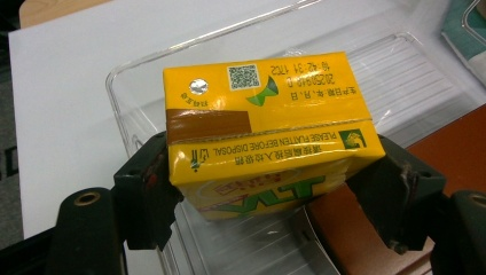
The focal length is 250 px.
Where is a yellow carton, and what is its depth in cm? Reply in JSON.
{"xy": [272, 136], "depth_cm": 7.0}
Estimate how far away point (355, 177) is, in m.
0.088
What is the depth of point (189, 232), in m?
0.172
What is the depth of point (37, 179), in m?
0.194
